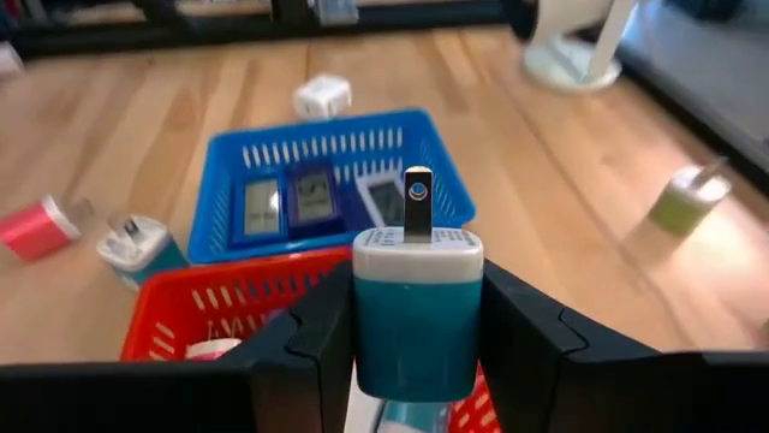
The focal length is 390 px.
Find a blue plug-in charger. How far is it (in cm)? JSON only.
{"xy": [417, 262], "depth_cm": 8.3}
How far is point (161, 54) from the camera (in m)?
0.492
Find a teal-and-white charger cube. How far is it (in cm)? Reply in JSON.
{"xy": [139, 250], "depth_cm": 22.6}
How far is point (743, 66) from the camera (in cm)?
206.6
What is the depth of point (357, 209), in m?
0.279
